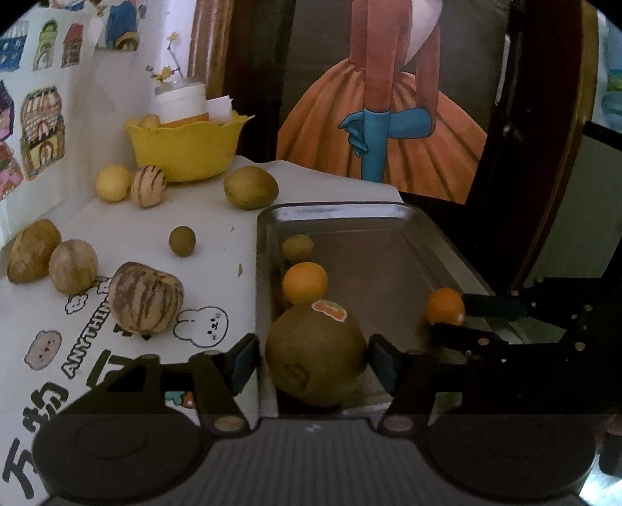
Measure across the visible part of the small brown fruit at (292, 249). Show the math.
Physical size: about 3.1 cm
Edges: (281, 252), (314, 245)
Size in pixels = sqrt((314 - 281)^2 + (252 - 245)^2) = 34 px
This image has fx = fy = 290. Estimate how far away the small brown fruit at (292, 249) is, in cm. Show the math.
Distance from the camera = focal length * physical size / size in pixels = 290 * 3.1 / 34 = 26.4 cm
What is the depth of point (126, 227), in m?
0.28
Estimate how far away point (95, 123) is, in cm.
28.8
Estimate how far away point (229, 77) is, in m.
0.48
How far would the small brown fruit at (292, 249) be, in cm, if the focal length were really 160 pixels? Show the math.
Distance from the camera = focal length * physical size / size in pixels = 160 * 3.1 / 34 = 14.6 cm
